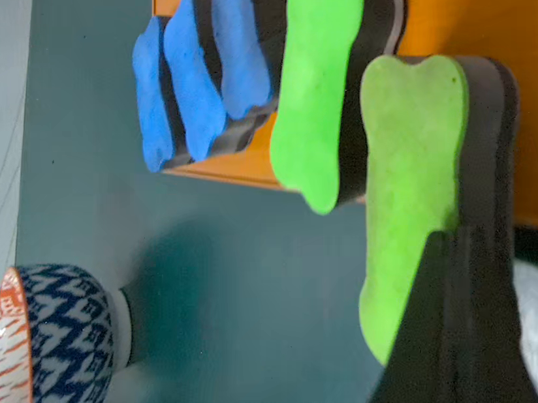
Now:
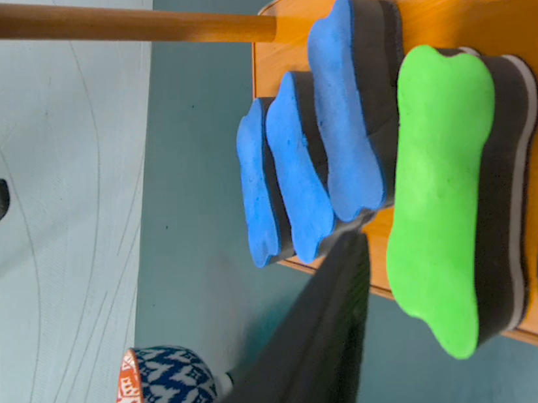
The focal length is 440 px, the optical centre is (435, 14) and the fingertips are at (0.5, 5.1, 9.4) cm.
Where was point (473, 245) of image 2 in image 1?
[339, 124]
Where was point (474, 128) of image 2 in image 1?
[346, 31]
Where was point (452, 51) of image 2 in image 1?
out of view
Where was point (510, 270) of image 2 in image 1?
[366, 148]
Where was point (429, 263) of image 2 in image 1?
[305, 142]
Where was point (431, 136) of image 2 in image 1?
[312, 39]
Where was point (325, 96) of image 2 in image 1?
[222, 9]
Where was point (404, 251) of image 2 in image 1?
[285, 136]
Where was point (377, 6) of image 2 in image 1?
out of view
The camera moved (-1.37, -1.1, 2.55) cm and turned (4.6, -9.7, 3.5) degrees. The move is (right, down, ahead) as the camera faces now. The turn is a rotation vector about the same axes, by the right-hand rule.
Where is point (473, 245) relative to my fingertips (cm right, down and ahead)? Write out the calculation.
In image 1: (339, 124)
Lens distortion: small
With the camera's turn undone = (339, 124) rotated by (-4.6, 9.7, -3.5) degrees = (422, 163)
Parallax in y = 163 − 245 = -82 px
Pixels from centre = 163 − 14 = 149 px
Depth = (focal length × move down − pixels from centre × move ahead) / parallax = (440 × (-1.1) − 149 × 2.55) / (-82) = (-484 − 379.95) / (-82) = -863.95 / (-82) = 10.5 cm
Right of the camera ≈ 0.9 cm
Down from the camera ≈ 5.2 cm
Offset = (right, down, depth) − fingertips = (0.9, 5.2, 10.5) − (0.5, 5.1, 9.4) = (0.4, 0.1, 1.1) cm
Would the fingertips close on that exact spot? maybe
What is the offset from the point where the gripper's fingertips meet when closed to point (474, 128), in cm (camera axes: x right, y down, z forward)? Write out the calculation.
In image 1: (346, 31)
Lens distortion: small, but non-square pixels can throw off triangulation
Depth by eye ≈ 11.4 cm
Right of the camera ≈ 1.0 cm
Down from the camera ≈ 2.8 cm
Offset = (right, down, depth) − fingertips = (1.0, 2.8, 11.4) − (0.5, 5.1, 9.4) = (0.5, -2.3, 2.0) cm
Would the fingertips close on that exact spot? no
